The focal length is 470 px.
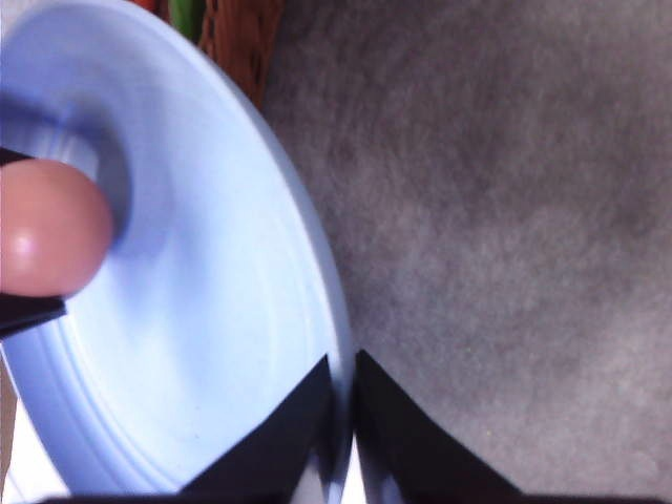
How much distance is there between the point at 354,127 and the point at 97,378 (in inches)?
6.62

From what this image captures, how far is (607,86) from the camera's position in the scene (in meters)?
0.173

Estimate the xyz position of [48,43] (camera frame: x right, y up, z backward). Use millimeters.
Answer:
(-93, 65, -149)

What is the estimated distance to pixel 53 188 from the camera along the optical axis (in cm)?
16.1

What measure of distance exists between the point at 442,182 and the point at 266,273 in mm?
106

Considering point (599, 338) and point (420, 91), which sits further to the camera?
point (420, 91)

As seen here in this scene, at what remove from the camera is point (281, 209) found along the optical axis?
9.6cm

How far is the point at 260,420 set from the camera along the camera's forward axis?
0.496 ft

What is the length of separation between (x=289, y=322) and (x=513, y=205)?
0.110 m

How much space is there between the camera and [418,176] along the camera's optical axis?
221 millimetres

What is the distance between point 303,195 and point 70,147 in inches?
5.37

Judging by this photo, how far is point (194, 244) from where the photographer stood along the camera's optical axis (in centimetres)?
16.1

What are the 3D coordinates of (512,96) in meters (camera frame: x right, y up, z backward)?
(0.068, 0.063, -0.193)

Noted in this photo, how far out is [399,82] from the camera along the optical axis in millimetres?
224

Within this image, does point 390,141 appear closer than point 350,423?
No

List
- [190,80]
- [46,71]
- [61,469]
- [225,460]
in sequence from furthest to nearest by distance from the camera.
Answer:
1. [61,469]
2. [46,71]
3. [190,80]
4. [225,460]

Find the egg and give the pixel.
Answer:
[47, 225]

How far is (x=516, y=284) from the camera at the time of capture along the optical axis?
196 millimetres
